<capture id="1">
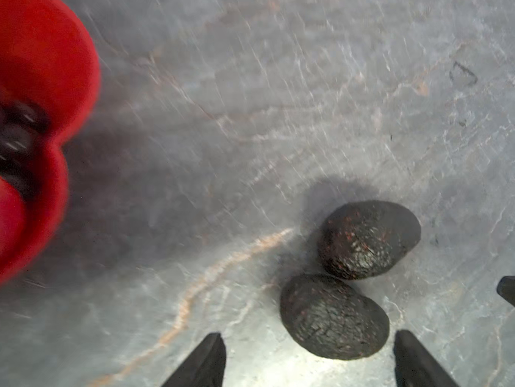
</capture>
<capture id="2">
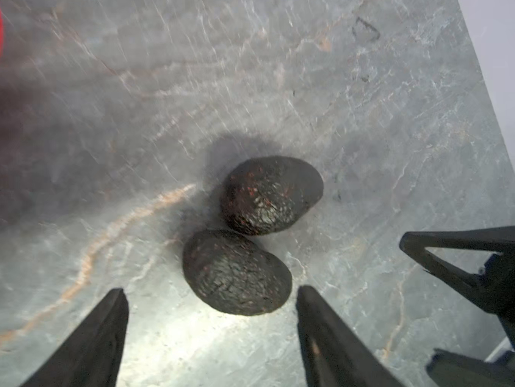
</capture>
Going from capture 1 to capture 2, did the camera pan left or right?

right

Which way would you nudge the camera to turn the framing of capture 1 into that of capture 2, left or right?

right

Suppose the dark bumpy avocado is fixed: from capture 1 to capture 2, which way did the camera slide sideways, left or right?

right

